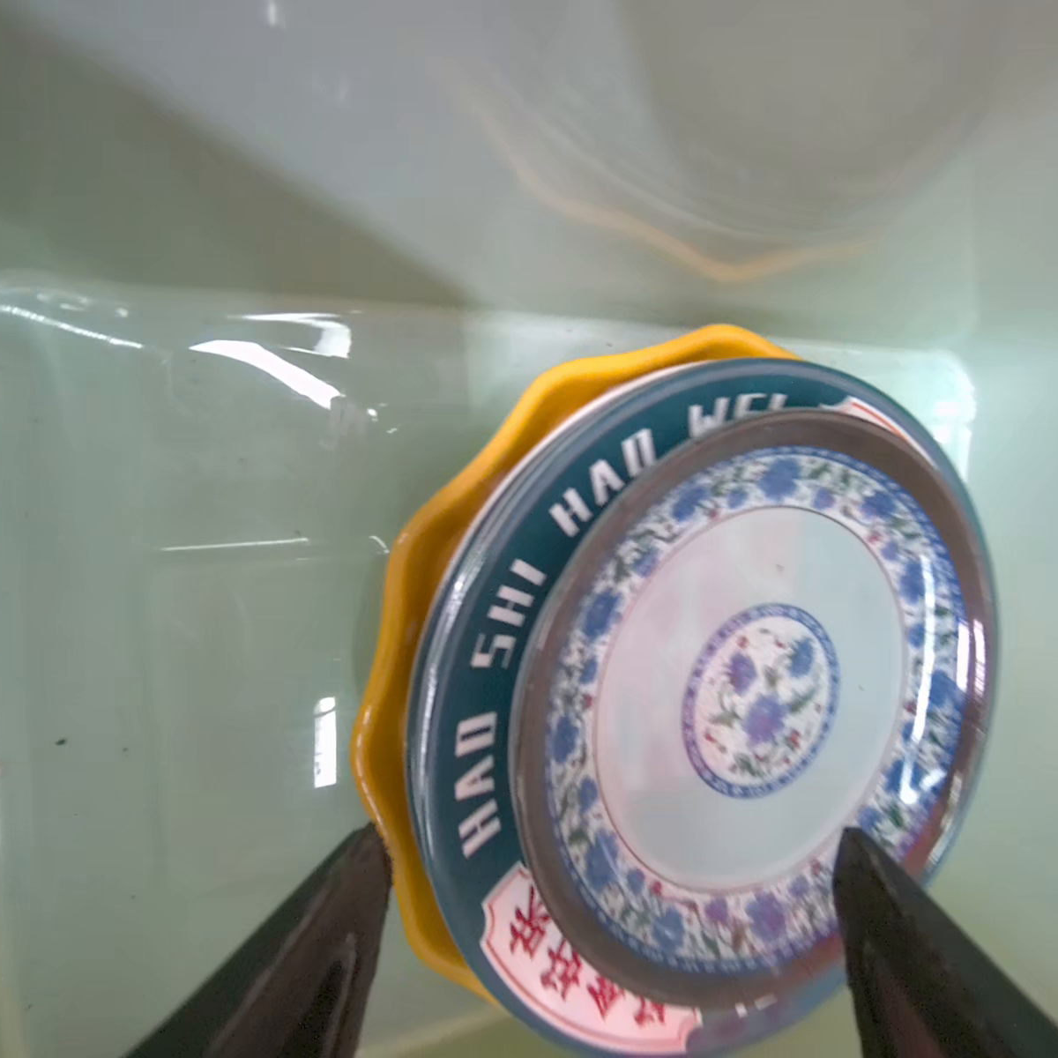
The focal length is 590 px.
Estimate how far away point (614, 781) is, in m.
0.154
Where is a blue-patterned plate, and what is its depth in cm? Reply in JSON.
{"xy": [755, 689], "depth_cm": 16.9}
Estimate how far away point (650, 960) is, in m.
0.156
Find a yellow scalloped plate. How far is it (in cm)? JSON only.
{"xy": [578, 380], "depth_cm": 14.8}
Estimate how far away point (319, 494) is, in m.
0.153
